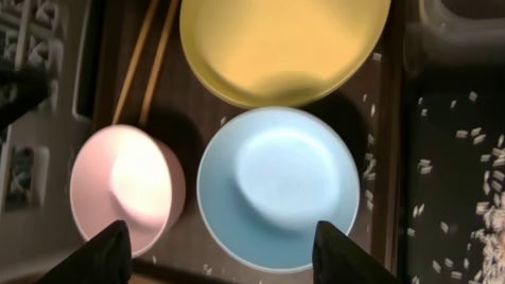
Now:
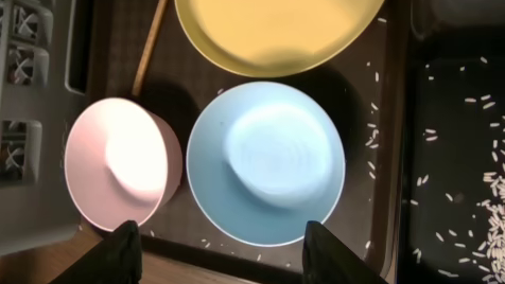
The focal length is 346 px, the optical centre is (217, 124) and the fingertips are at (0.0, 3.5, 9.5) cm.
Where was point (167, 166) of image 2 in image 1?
[171, 192]
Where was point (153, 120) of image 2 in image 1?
[158, 147]
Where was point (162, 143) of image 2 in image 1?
[167, 170]
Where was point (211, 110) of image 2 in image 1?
[222, 135]
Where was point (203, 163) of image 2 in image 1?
[212, 187]
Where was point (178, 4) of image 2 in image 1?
[183, 37]
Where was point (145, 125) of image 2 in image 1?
[150, 151]
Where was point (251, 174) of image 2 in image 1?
[261, 197]
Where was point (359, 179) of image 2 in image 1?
[361, 205]
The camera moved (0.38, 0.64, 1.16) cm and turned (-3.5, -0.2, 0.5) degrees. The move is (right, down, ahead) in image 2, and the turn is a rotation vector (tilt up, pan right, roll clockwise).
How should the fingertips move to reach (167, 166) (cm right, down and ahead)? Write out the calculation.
Same point in image 1: (171, 192)
Lens distortion: small
With the camera's turn undone = (171, 192) rotated by (3.5, 0.2, -0.5) degrees = (173, 171)
Disparity in x = 173 - 167 = 6 px, too small to triangulate
Depth by eye ≈ 28.5 cm
Right of the camera = (x - centre x) × depth / focal length = (167 - 217) × 28.5 / 346 = -4.1 cm
Down from the camera = (y - centre y) × depth / focal length = (166 - 124) × 28.5 / 346 = 3.5 cm
Offset = (right, down, depth) - fingertips = (-4.1, 3.5, 28.5) - (0.0, 3.5, 9.5) = (-4.1, 0.0, 19.0) cm
Between the fingers? no
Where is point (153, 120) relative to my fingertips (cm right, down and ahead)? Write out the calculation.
Same point in image 1: (158, 147)
Lens distortion: small
With the camera's turn undone = (158, 147) rotated by (3.5, 0.2, -0.5) degrees = (159, 126)
Disparity in x = 159 - 153 = 6 px, too small to triangulate
Depth by eye ≈ 29.4 cm
Right of the camera = (x - centre x) × depth / focal length = (153 - 217) × 29.4 / 346 = -5.4 cm
Down from the camera = (y - centre y) × depth / focal length = (120 - 124) × 29.4 / 346 = -0.3 cm
Offset = (right, down, depth) - fingertips = (-5.4, -0.3, 29.4) - (0.0, 3.5, 9.5) = (-5.4, -3.8, 19.9) cm
Between the fingers? no
